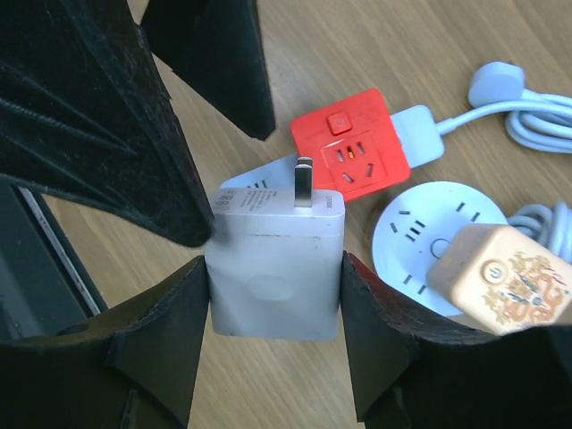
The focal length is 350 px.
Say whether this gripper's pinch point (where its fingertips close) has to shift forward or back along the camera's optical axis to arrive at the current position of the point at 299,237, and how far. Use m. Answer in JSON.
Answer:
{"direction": "back", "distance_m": 0.024}

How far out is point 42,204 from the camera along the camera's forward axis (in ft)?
1.080

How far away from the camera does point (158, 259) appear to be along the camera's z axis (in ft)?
1.034

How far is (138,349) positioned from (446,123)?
268 millimetres

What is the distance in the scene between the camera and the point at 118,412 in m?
0.070

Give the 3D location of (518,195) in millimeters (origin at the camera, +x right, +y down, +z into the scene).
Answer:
(187, -18, 284)

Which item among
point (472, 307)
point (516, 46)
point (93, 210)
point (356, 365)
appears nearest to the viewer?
point (356, 365)

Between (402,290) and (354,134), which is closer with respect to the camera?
(354,134)

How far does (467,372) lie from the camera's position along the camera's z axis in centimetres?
4.7

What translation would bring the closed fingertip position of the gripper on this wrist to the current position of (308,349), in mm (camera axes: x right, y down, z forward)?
(23, 93, 150)

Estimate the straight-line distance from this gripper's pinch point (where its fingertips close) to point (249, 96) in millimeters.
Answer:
80

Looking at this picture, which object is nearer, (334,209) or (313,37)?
(334,209)

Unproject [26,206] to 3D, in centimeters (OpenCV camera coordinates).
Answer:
(-24.8, -1.0, 33.1)

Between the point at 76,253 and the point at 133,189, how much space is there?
0.273 m

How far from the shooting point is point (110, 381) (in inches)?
2.59

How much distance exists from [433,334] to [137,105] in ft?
0.261

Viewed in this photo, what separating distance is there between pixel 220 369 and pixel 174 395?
225 mm

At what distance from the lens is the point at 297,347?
301mm

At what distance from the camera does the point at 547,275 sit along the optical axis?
0.195 metres

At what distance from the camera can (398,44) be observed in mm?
296

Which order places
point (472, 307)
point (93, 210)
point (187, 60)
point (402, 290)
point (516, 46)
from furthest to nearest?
1. point (93, 210)
2. point (516, 46)
3. point (402, 290)
4. point (472, 307)
5. point (187, 60)

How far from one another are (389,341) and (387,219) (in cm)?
20.2

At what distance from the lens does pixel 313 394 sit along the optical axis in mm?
298

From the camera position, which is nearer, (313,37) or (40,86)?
(40,86)

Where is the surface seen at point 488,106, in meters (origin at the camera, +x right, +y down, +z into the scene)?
(0.152, -0.084, 0.265)

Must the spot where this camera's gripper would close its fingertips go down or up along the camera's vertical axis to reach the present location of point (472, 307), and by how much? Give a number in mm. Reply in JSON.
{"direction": "down", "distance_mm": 32}

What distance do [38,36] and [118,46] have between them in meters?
0.019
